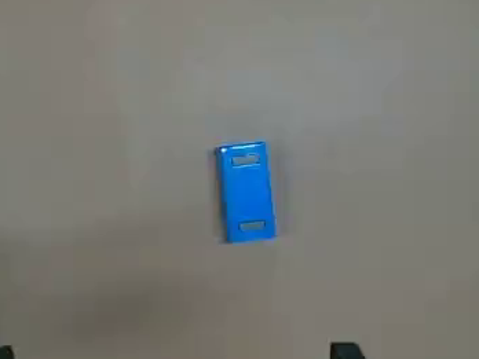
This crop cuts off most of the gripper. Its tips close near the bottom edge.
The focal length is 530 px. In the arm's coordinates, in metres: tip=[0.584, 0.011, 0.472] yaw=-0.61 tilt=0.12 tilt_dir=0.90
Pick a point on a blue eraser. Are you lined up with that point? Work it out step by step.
Blue eraser: at (242, 164)
Where the gripper would land: (198, 208)
Offset right in the picture ≈ 0.050 m
Offset up in the picture ≈ 0.049 m
Picture right, in the arm's axes = (cos(yaw), sin(yaw)) = (cos(-0.61), sin(-0.61)) = (0.820, -0.573)
Picture up, in the arm's axes = (-sin(yaw), cos(yaw)) = (0.573, 0.820)
Move = offset right × picture right + offset up × picture up = 0.050 × (0.820, -0.573) + 0.049 × (0.573, 0.820) = (0.069, 0.012) m
Goal = tip + move = (0.584, 0.011) + (0.069, 0.012) = (0.653, 0.023) m
Length of the move = √(0.069² + 0.012²) = 0.070 m
Lined up (within 0.02 m)? 0.070 ≥ 0.02, so no
